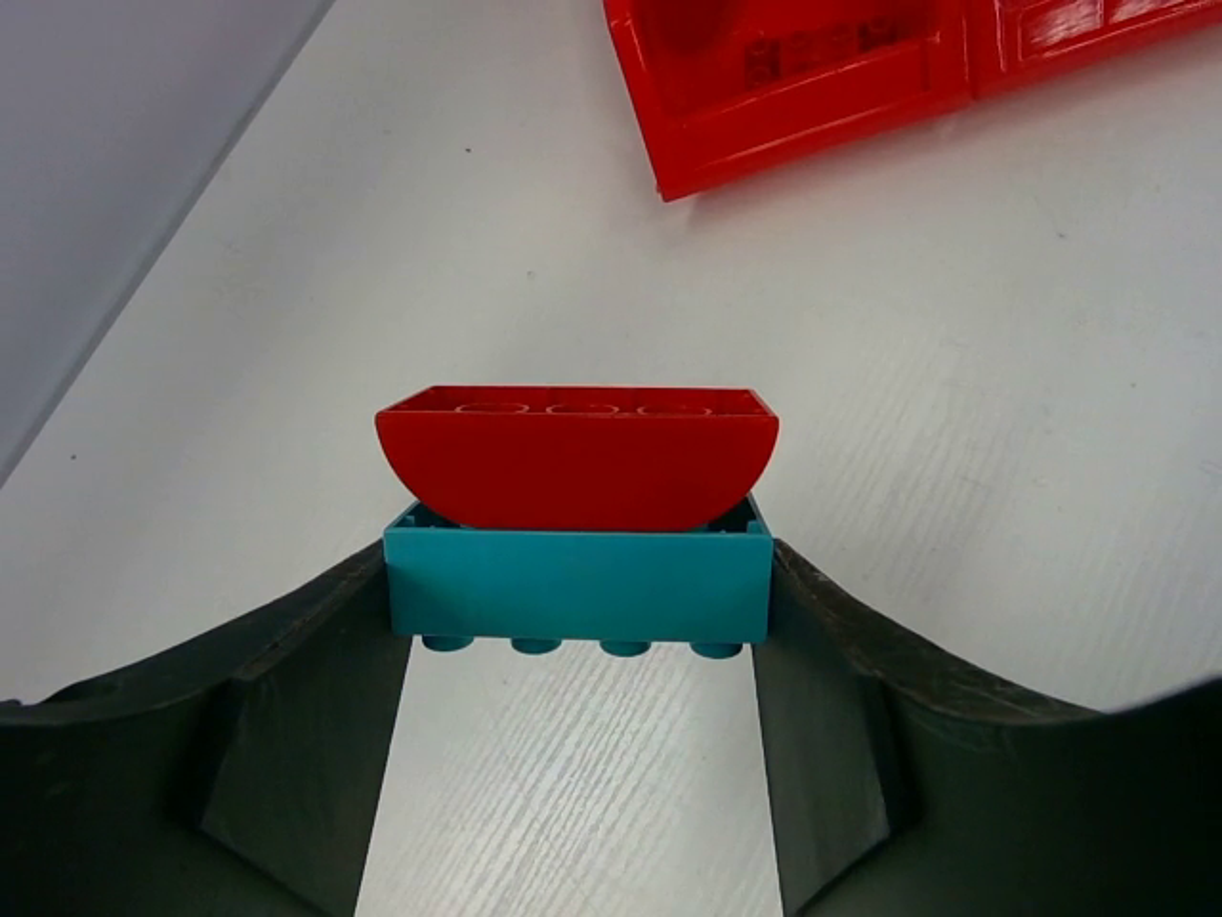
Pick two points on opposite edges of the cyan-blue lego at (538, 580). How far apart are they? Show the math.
Real size: about 6.3 cm
Edge pixels: (391, 584), (770, 576)
Size in the image = sqrt((770 - 391)^2 + (584 - 576)^2) = 379 px
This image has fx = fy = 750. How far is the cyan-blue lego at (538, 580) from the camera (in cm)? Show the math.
Depth = focal length * real size / size in the image = 750 * 6.3 / 379 = 12.5 cm
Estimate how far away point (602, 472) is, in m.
0.117
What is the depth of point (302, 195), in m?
0.391
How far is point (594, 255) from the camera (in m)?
0.330
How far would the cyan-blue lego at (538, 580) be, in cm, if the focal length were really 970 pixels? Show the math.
Depth = focal length * real size / size in the image = 970 * 6.3 / 379 = 16.1 cm
